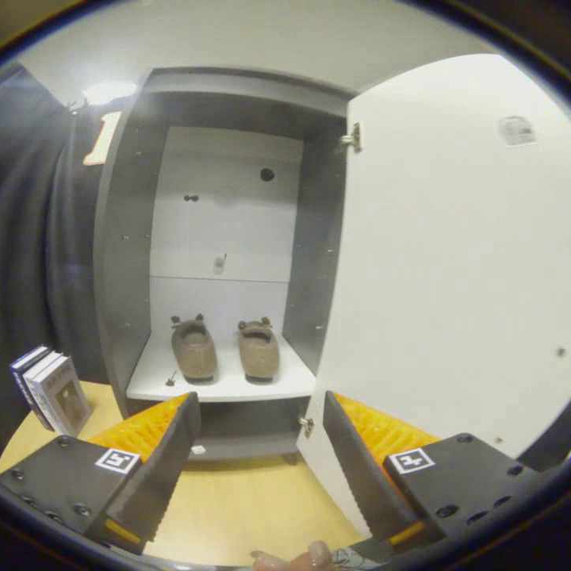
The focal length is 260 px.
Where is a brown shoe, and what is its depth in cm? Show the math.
Location: (255, 363)
Endpoints: (239, 353), (278, 347)
Size in the image = √((278 − 239)² + (353 − 347)²) = 39 px
Physical size ≈ 7.0 cm
Depth = focal length × physical size / size in the image = 260 × 7.0 / 39 = 46.7 cm
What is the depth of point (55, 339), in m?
0.679
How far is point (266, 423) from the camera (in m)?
0.557
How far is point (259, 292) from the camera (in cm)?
65.4
